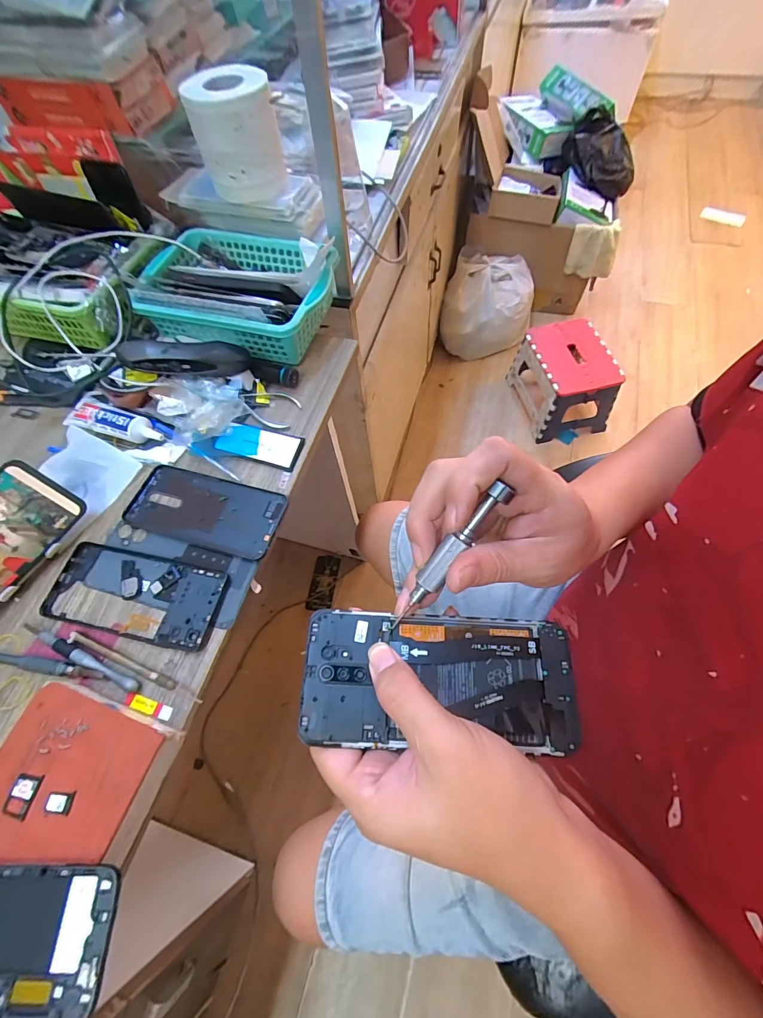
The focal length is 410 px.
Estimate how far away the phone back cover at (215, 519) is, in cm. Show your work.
Edges: (135, 495), (277, 531)
Actual span parallel to the image plane ≈ 15.3 cm
Span in the image = √((277 − 135)² + (531 − 495)²) = 146 px
Distance from the camera = focal length × actual span ÷ span in the image = 410 × 15.3 ÷ 146 = 43.0 cm
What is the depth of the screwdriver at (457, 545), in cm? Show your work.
Edges: (506, 483), (390, 631)
Actual span parallel to the image plane ≈ 10.6 cm
Span in the image = √((506 − 390)² + (631 − 483)²) = 188 px
Distance from the camera = focal length × actual span ÷ span in the image = 410 × 10.6 ÷ 188 = 23.1 cm
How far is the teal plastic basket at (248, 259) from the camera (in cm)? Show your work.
Edges: (140, 274), (328, 309)
Actual span parallel to the image plane ≈ 24.2 cm
Span in the image = √((328 − 140)² + (309 − 274)²) = 191 px
Distance from the camera = focal length × actual span ÷ span in the image = 410 × 24.2 ÷ 191 = 51.9 cm
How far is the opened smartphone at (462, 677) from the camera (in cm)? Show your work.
Edges: (302, 677), (575, 692)
Actual span parallel to the image plane ≈ 16.0 cm
Span in the image = √((575 − 302)² + (692 − 677)²) = 273 px
Distance from the camera = focal length × actual span ÷ span in the image = 410 × 16.0 ÷ 273 = 24.0 cm
